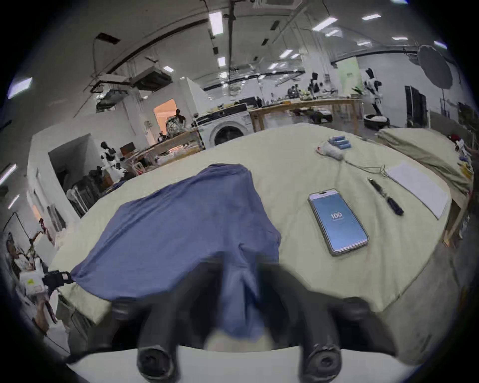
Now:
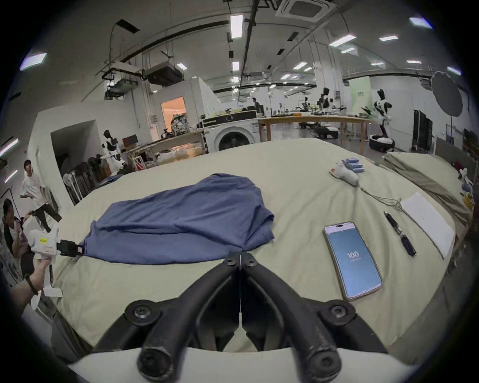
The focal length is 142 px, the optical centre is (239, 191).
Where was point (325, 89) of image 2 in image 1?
[314, 74]
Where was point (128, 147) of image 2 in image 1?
[127, 155]
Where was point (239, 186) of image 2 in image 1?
[233, 172]
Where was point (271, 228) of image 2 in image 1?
[261, 202]
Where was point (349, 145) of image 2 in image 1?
[343, 127]
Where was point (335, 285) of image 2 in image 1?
[321, 244]
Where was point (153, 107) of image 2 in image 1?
[145, 113]
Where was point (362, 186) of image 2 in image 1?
[346, 159]
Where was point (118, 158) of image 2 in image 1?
[118, 167]
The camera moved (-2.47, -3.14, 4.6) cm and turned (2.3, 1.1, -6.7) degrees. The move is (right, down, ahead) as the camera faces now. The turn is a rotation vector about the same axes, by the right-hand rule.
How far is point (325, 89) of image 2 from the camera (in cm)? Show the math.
In image 1: (314, 74)
Lens distortion: too large to triangulate
Depth ≈ 288.4 cm
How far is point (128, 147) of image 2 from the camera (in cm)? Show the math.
In image 1: (127, 155)
Lens distortion: too large to triangulate
Depth ≈ 417.7 cm
